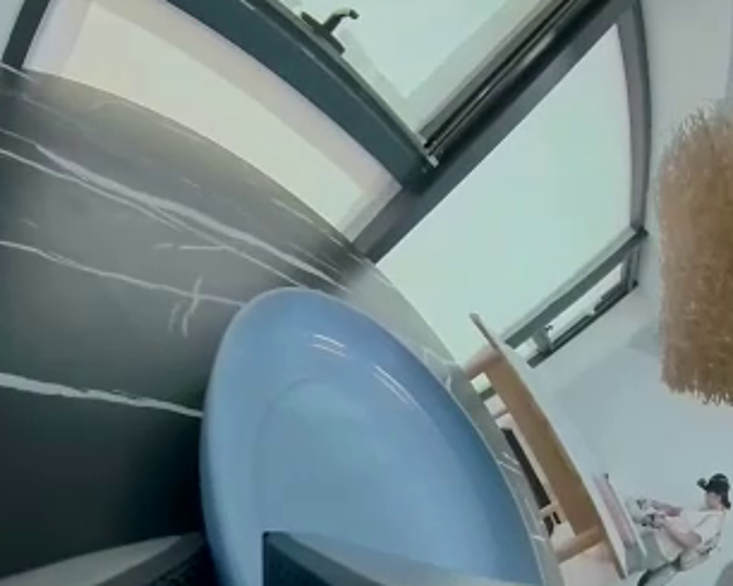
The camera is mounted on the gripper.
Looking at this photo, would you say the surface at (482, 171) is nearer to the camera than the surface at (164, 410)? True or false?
false
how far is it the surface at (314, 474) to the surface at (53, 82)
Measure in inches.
16.0 in
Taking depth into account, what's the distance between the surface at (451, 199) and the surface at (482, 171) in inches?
5.0 in
